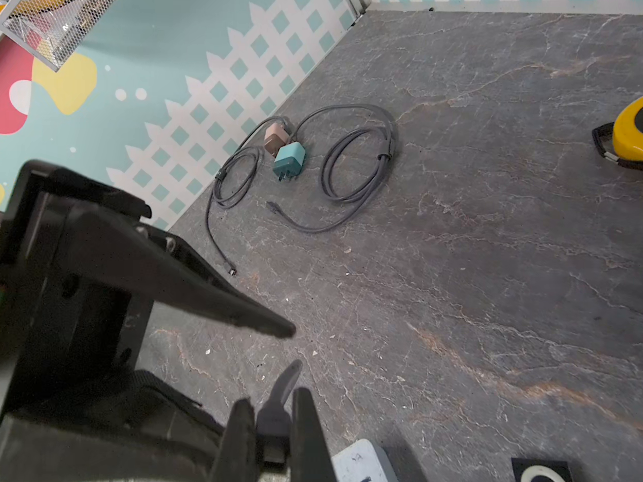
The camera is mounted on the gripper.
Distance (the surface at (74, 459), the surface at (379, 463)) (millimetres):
216
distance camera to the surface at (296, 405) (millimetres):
88
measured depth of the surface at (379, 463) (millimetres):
258
